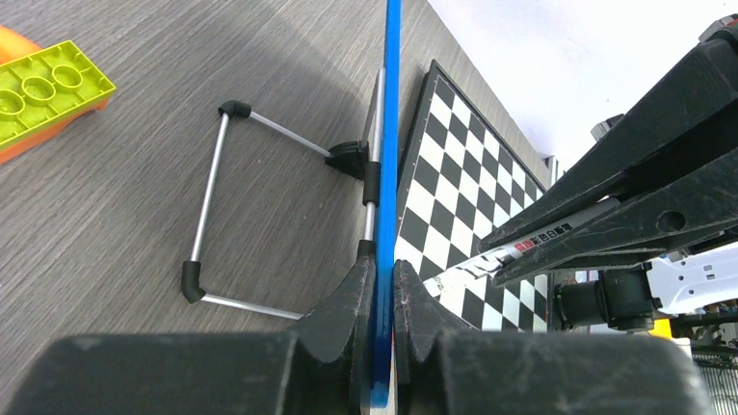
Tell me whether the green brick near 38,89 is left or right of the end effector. Left
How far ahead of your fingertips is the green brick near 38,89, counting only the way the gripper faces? Approximately 4.1 inches
